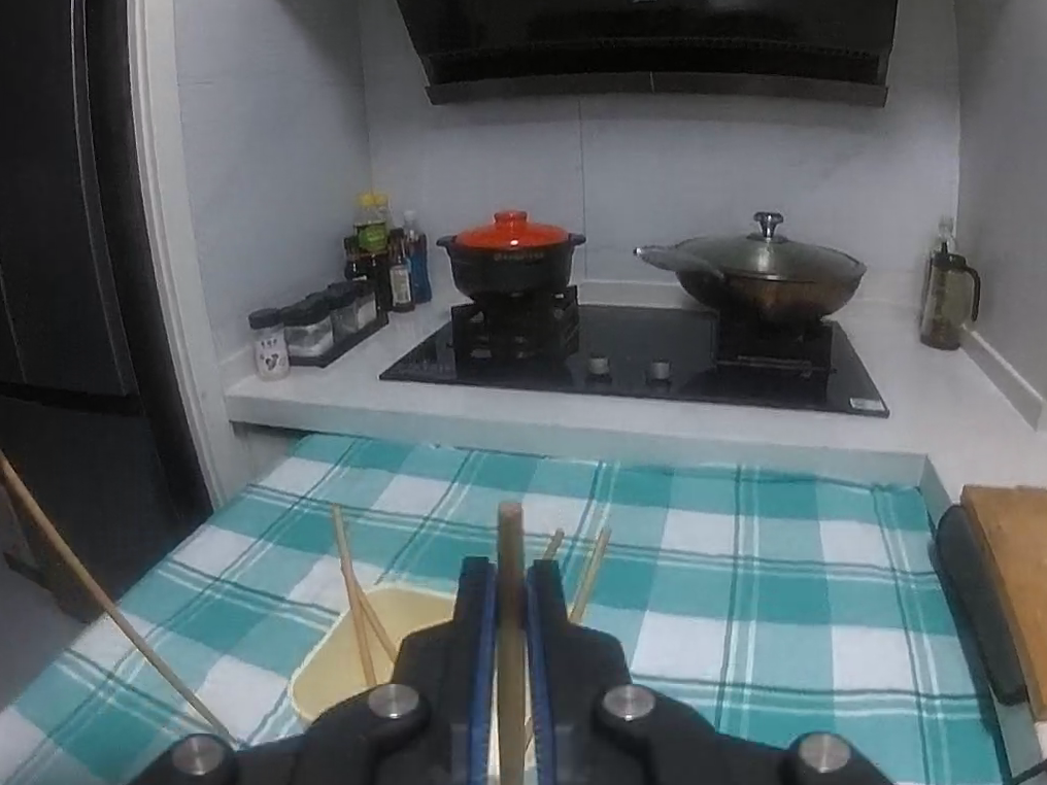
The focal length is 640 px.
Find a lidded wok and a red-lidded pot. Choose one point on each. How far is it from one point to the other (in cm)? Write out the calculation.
Lidded wok: at (761, 278), depth ≈ 81.3 cm
Red-lidded pot: at (513, 263), depth ≈ 98.9 cm
Gap across the image ≈ 34.4 cm
Depth gap = 98.9 - 81.3 = 17.6 cm
Straight-line distance = √(gap across the image² + depth gap²) = √(34.4² + 17.6²) = 38.6 cm
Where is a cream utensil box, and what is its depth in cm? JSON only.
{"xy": [353, 654], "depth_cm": 40.3}
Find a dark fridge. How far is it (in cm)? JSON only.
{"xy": [24, 160], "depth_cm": 85.6}
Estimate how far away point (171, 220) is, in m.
0.807
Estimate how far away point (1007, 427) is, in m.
0.684
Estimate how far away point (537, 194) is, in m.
1.264
